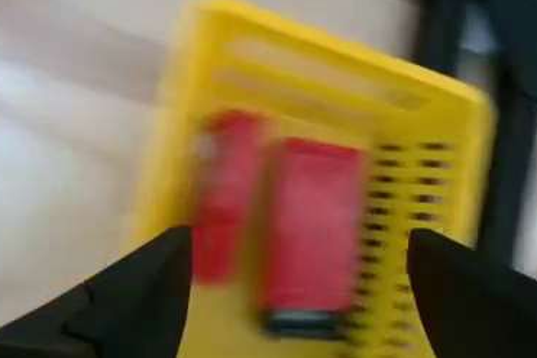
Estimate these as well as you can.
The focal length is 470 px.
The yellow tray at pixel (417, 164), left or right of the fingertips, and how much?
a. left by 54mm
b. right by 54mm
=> b
